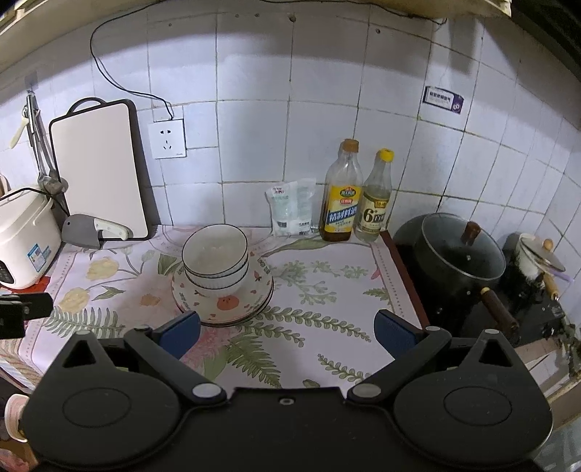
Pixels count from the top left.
Distance from the black pot located at (x=457, y=254) to pixel (x=108, y=131)? [millimetres]

847

Check: pixel (x=293, y=172) nearer than 300mm to camera? (Y/N)

N

Which object has the greater depth, the plastic bag located at (x=292, y=206) or pixel (x=337, y=422)?

plastic bag located at (x=292, y=206)

Which one is more distant from the lens: pixel (x=97, y=88) or pixel (x=374, y=438)?

pixel (x=97, y=88)

Please report the distance between the lens and the black pot located at (x=457, y=254). [millimetres]

529

In this picture, how far from the camera is pixel (x=410, y=98)? [millimetres]

492

Using depth, how far is pixel (x=176, y=171) from the plastic bag located at (x=292, y=206)? [millimetres]

296

what is distance between pixel (x=374, y=438) and pixel (x=337, y=422)
[millimetres]

9

